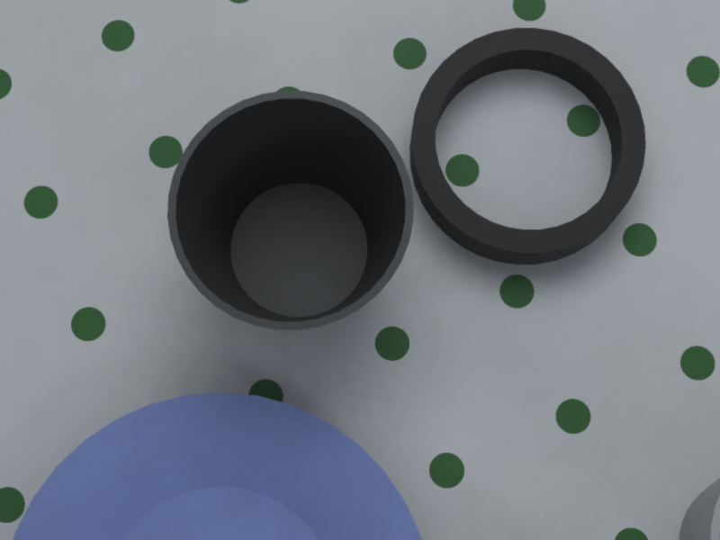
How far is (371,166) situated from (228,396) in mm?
108

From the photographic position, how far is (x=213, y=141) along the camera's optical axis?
0.52 metres

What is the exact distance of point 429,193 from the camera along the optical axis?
563 millimetres

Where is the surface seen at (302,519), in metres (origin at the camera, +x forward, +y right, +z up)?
(0.558, -0.023, -0.100)

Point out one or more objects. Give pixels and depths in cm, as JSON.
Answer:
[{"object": "cup", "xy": [290, 210], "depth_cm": 58.2}]

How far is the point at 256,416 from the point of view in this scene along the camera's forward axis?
556 millimetres

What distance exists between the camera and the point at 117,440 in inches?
21.81

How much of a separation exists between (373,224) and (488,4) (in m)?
0.12

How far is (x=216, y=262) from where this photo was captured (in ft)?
1.81

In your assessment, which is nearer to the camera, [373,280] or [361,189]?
[373,280]

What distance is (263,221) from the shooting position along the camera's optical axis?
581 millimetres

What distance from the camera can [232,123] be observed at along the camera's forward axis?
52.1 cm

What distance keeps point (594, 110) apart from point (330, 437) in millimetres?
180

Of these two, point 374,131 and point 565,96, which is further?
point 565,96

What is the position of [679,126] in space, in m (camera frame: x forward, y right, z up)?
(0.594, 0.136, 0.061)

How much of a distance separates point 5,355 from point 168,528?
99 millimetres

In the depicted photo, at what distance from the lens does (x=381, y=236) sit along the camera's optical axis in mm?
551
